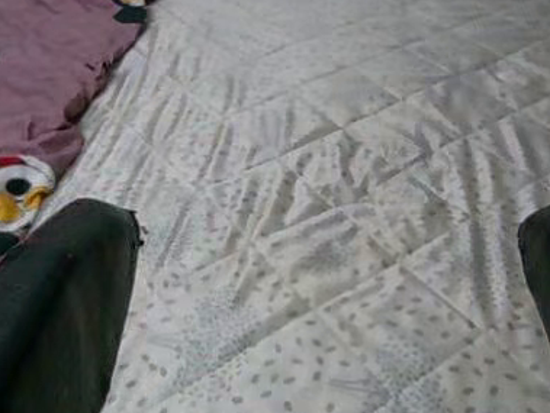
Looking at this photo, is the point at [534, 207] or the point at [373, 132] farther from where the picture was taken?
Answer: the point at [373, 132]
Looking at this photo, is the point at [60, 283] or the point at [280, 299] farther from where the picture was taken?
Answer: the point at [280, 299]
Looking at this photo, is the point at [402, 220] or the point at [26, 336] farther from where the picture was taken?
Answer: the point at [402, 220]
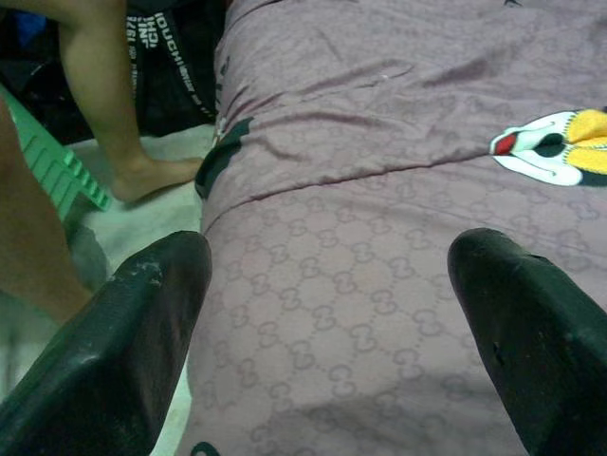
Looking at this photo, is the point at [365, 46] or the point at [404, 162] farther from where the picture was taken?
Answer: the point at [365, 46]
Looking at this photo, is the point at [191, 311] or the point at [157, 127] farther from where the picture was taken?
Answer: the point at [157, 127]
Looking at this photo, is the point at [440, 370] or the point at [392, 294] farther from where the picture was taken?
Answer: the point at [392, 294]
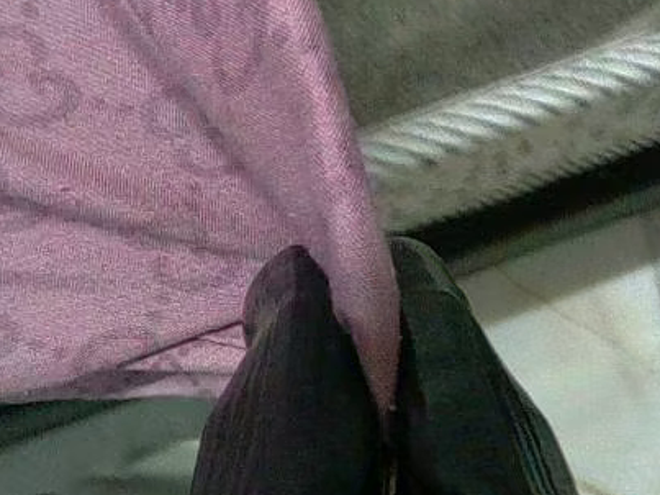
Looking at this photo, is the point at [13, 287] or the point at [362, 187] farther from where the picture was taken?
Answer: the point at [13, 287]
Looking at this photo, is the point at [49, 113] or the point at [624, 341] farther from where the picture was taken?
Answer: the point at [624, 341]
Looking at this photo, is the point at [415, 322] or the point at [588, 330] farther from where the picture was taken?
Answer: the point at [588, 330]
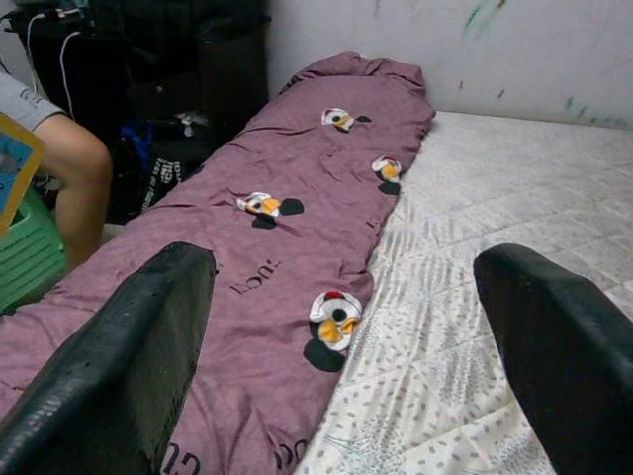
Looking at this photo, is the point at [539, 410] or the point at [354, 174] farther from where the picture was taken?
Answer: the point at [354, 174]
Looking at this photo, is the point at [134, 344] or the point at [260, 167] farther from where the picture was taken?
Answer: the point at [260, 167]
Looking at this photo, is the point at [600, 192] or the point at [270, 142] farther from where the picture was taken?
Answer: the point at [270, 142]
